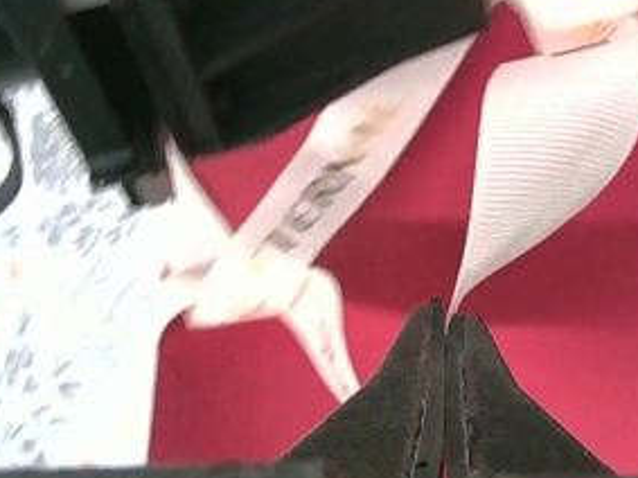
the point at (7, 350) camera range - 21.2 inches
the point at (623, 192) distance to camera - 8.7 inches
measured depth of the point at (181, 129) - 8.2 inches
lens-to-point at (215, 91) distance - 8.3 inches
farther item, the point at (612, 276) vs the point at (361, 249) - the point at (361, 249)
estimated 3D distance, the point at (7, 350) to the point at (612, 276) - 16.1 inches
